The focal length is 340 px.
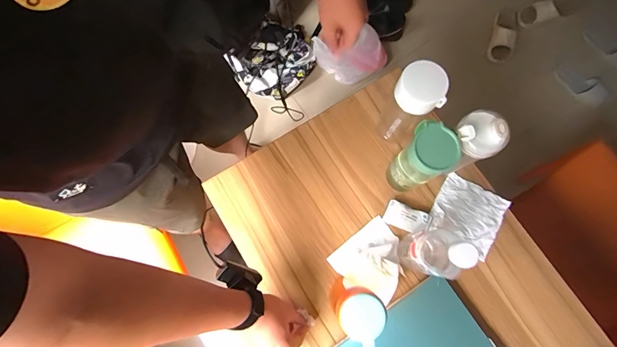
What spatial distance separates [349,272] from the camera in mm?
619

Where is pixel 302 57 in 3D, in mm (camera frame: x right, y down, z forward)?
(-25, -515, 1492)

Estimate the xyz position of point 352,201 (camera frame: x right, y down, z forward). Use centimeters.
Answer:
(8.6, 5.4, 66.1)

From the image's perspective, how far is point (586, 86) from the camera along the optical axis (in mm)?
1491

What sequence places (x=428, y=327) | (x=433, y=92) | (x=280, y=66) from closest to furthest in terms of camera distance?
(x=433, y=92), (x=428, y=327), (x=280, y=66)

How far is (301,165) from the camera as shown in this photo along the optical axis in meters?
0.68

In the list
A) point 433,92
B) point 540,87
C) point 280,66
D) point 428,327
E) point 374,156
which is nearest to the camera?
point 433,92

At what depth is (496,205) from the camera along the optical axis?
2.144 ft

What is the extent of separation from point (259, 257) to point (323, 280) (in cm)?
12.9

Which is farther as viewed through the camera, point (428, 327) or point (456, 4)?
point (456, 4)

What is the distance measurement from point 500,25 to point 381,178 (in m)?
1.40

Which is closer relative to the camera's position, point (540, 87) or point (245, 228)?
point (245, 228)

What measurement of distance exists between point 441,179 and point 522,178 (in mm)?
930

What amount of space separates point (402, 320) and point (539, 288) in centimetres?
26.7

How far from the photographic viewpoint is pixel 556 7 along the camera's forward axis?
5.107 feet

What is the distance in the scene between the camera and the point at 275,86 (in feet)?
4.81

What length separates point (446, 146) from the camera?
49.1cm

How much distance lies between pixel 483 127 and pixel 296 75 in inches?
42.35

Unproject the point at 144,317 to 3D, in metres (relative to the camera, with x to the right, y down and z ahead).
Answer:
(-0.164, 0.144, 0.340)

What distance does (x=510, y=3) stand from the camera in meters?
1.74

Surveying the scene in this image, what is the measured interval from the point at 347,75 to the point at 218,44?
4.155 feet

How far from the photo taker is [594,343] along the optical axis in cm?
60.1

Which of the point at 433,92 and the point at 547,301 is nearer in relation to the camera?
the point at 433,92
